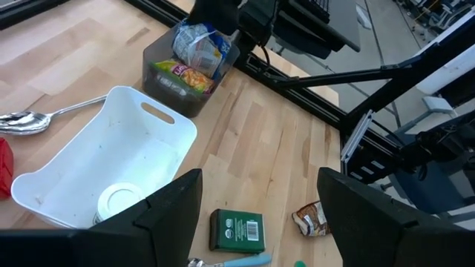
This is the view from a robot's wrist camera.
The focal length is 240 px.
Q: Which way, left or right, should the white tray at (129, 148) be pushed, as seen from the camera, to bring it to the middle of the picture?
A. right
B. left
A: A
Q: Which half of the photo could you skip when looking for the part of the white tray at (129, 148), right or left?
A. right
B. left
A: A
